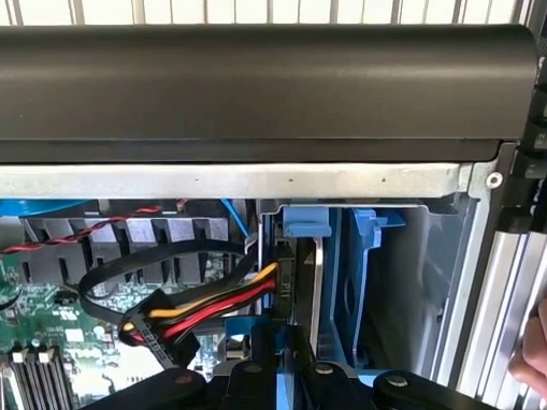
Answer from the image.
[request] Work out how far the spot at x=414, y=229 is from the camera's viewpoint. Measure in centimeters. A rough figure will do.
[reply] ~19 centimeters.
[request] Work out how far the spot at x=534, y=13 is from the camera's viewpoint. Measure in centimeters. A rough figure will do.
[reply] ~27 centimeters.
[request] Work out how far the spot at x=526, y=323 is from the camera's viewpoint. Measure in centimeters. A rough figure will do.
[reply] ~37 centimeters.
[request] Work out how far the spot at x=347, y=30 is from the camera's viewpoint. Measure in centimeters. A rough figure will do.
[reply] ~12 centimeters.
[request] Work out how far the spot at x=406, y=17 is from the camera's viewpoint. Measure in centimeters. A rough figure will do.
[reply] ~28 centimeters.
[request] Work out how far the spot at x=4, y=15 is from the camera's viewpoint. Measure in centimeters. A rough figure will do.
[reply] ~26 centimeters.
